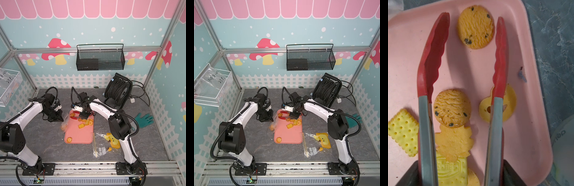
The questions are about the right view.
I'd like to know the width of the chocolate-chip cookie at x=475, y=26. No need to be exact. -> 4 cm
